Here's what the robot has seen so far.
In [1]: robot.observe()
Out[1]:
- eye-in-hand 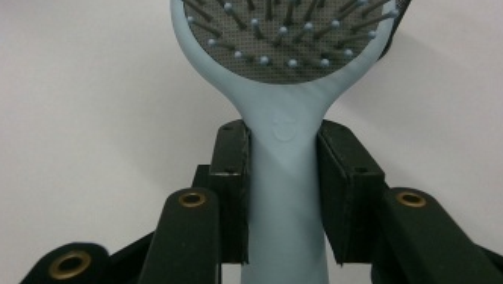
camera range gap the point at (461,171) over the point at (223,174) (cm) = 12.4
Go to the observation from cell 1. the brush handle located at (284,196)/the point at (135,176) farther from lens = point at (135,176)
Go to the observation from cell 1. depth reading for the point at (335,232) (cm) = 7.9
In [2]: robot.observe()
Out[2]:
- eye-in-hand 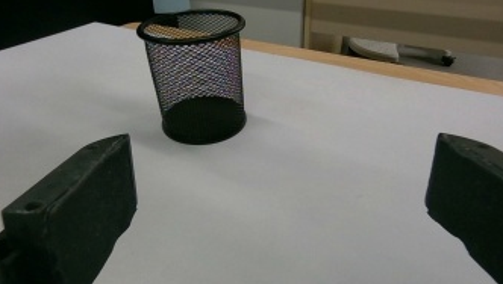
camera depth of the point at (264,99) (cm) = 36.5
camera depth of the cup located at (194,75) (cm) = 26.1
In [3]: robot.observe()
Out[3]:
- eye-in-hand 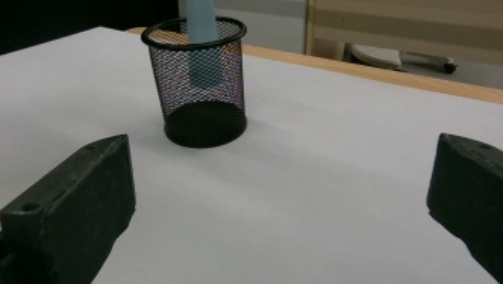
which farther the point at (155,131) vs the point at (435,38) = point at (435,38)
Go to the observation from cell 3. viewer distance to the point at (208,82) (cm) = 27.1
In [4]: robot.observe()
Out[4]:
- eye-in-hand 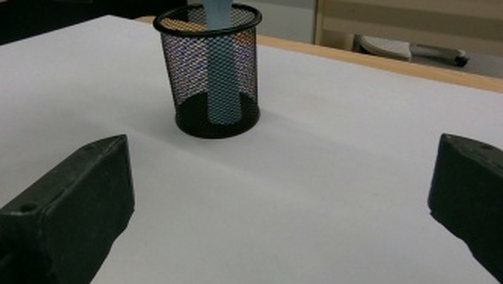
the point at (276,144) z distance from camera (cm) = 28.8
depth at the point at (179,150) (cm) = 28.4
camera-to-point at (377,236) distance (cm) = 20.7
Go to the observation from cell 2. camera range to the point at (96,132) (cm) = 32.0
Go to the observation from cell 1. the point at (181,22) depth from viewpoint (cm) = 8.4
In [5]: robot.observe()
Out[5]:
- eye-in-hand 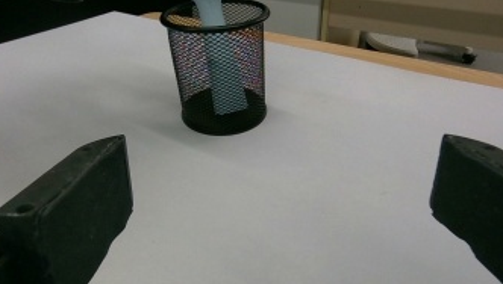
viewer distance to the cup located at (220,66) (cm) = 25.8
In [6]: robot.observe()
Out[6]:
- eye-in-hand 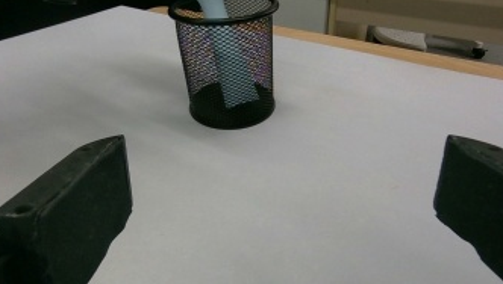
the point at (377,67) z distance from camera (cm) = 38.5
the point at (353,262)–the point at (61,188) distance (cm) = 16.3
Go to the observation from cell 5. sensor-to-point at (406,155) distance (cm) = 26.6
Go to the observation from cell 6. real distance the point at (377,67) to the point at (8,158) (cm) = 38.2
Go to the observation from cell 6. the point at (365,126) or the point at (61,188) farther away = point at (365,126)
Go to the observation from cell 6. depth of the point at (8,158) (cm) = 27.0
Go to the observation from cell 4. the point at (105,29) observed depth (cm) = 57.7
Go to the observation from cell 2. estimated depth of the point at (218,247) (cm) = 20.7
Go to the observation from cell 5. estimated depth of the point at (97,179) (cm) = 7.6
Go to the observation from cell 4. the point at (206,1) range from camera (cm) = 25.2
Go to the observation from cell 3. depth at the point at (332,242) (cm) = 21.4
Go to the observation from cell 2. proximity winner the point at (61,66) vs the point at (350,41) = point at (61,66)
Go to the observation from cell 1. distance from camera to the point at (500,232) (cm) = 17.9
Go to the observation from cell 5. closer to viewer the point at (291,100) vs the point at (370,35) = point at (291,100)
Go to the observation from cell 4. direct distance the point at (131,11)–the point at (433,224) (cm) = 141.4
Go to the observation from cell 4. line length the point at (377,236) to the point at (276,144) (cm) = 11.5
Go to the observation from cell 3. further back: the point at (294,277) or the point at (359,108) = point at (359,108)
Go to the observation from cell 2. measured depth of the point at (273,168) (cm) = 26.8
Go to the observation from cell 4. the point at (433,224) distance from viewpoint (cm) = 21.3
